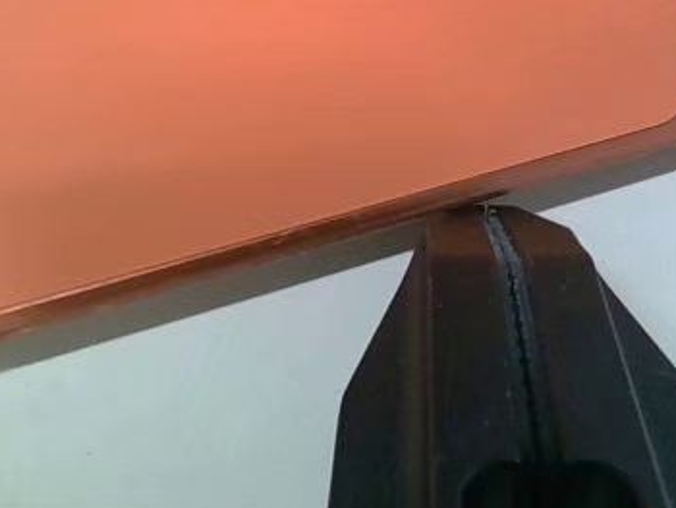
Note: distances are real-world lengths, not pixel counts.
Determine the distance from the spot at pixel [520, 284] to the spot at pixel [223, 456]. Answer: Somewhere around 4.4 cm.
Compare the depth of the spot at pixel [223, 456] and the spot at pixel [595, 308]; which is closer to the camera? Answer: The spot at pixel [595, 308], by the look of it.
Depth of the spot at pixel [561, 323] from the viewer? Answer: Somewhere near 6.7 cm.
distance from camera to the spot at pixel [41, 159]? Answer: Roughly 7.9 cm from the viewpoint.
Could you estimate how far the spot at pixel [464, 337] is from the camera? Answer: 6.7 cm, roughly.
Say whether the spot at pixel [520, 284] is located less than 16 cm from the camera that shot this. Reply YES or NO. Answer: YES
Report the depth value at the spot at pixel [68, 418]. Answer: Around 9.4 cm.
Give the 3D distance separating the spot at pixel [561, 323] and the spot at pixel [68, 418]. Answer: About 5.9 cm.
